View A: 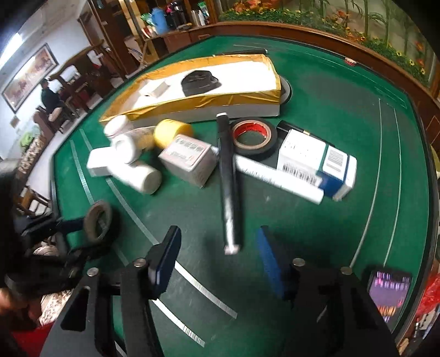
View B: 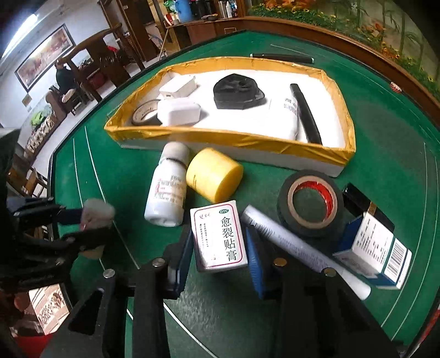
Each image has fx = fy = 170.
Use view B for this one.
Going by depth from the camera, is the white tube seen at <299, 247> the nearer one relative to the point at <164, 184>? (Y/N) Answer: Y
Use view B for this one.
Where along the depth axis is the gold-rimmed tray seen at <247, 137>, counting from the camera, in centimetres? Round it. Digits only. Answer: 13
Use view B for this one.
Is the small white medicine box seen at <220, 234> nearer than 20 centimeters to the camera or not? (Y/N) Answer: Y
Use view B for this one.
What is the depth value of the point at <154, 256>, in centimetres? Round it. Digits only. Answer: 14
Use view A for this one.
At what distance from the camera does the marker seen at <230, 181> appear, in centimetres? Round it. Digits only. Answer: 15
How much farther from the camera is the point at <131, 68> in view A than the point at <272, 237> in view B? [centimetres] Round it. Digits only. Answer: 262
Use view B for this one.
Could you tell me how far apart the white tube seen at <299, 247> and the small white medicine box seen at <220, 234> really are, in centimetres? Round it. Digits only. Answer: 6
